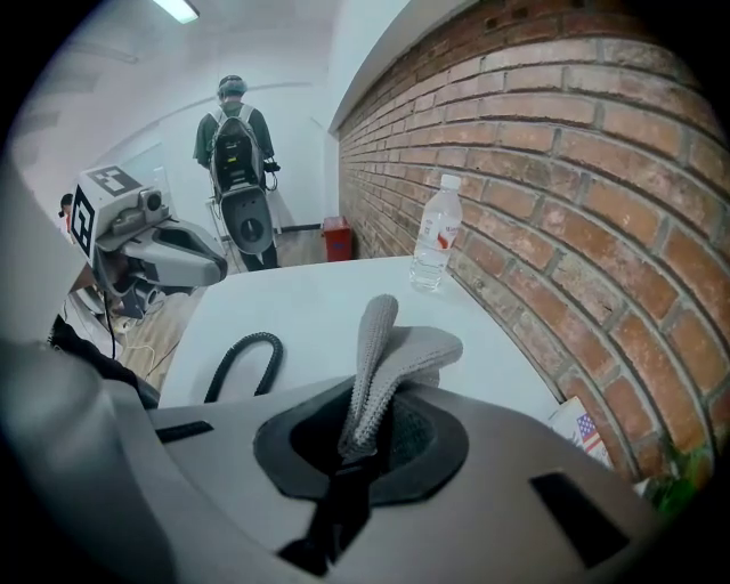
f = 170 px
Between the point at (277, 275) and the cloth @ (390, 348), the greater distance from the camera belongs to the point at (277, 275).
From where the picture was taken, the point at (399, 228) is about 67.0 centimeters away.
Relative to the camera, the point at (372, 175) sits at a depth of 88.6 centimeters.
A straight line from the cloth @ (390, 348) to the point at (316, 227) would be 290.9 centimeters long.
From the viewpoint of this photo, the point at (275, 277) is 37.5 centimeters away.
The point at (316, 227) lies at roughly 267.0 centimeters from the camera.
